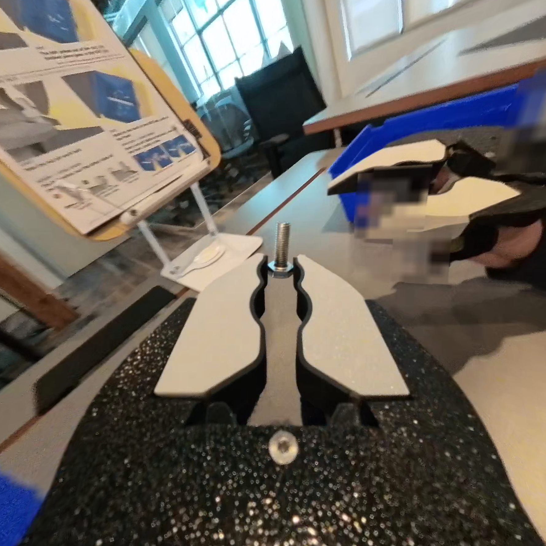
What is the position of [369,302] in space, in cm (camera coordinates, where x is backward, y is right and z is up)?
(-9.1, 3.6, -1.1)

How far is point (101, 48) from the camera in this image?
1.375ft

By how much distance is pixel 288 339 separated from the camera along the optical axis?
0.302 m

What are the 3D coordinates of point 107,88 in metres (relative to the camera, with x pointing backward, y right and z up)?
(-0.413, -0.266, 0.298)

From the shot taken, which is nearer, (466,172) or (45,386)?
(466,172)

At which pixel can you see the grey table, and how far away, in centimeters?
[305,209], 56.0 centimeters

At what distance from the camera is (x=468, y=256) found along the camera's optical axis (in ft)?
0.531

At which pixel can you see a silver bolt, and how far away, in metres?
(281,243), 0.131 metres

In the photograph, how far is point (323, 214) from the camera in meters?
0.512

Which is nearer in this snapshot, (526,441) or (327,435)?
(327,435)

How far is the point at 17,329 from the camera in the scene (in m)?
2.523

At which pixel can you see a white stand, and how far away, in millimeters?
[234,248], 541 millimeters

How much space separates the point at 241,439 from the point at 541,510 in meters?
0.212

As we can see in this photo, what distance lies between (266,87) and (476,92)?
1153mm

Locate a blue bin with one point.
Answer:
(417, 129)

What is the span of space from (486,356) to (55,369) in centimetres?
62.4

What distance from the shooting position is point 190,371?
0.069m

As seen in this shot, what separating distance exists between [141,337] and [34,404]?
0.178 m

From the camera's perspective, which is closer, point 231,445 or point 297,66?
point 231,445

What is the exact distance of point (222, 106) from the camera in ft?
11.294

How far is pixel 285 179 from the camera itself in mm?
771
